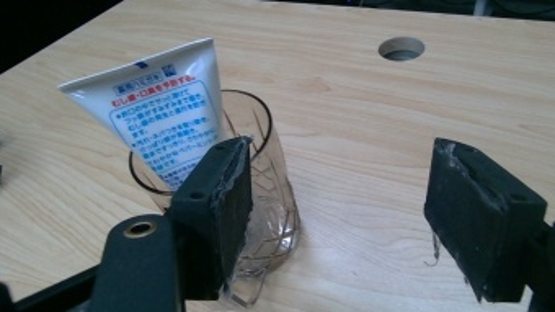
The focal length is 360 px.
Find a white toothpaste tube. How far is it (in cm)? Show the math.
Pixel: (152, 98)
Edges: (119, 135), (203, 40)
Span in the image = √((203 − 119)² + (135 − 40)²) = 127 px
Physical span ≈ 5.3 cm
Depth = focal length × physical span ÷ span in the image = 360 × 5.3 ÷ 127 = 15.0 cm
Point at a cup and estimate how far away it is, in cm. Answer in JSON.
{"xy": [271, 234], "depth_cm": 21.8}
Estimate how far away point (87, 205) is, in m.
0.31
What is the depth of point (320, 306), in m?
0.21
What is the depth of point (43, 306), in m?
0.06
